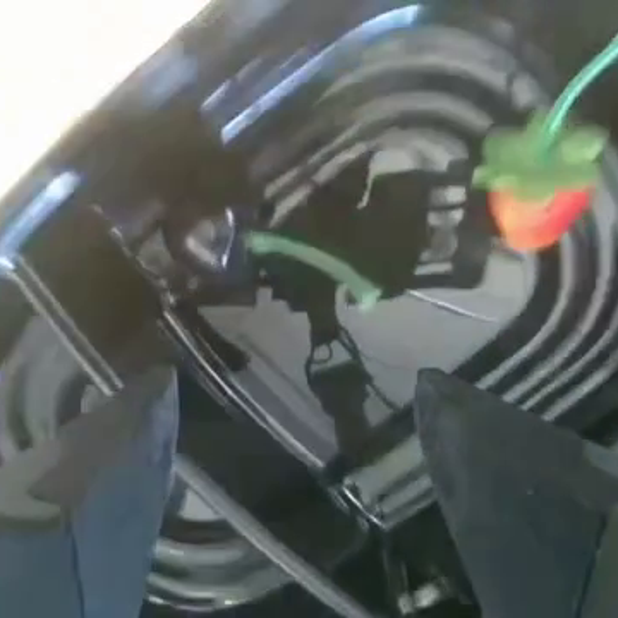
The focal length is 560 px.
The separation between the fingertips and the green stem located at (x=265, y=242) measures 5 cm.
